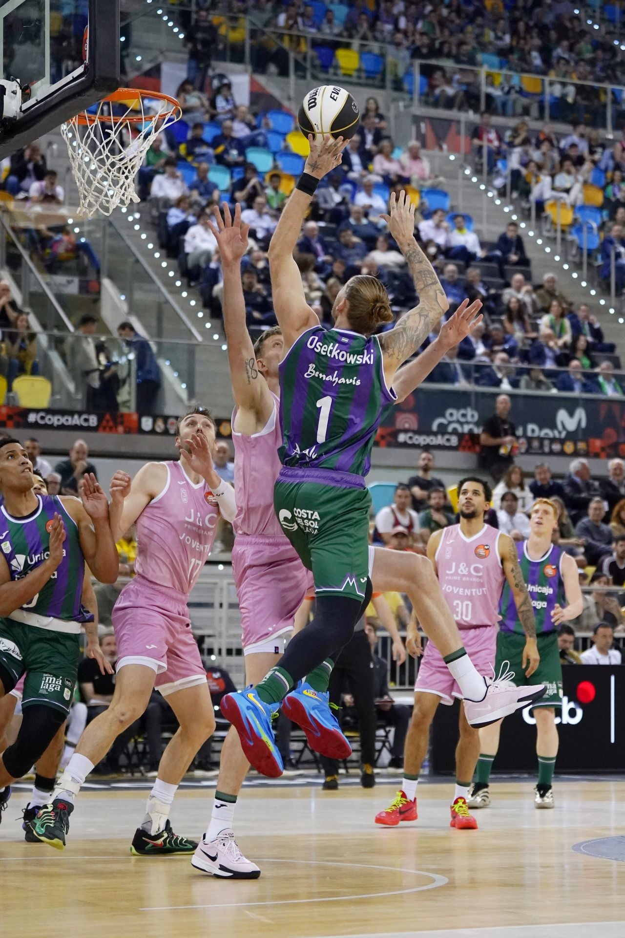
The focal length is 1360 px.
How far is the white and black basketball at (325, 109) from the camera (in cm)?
603.1
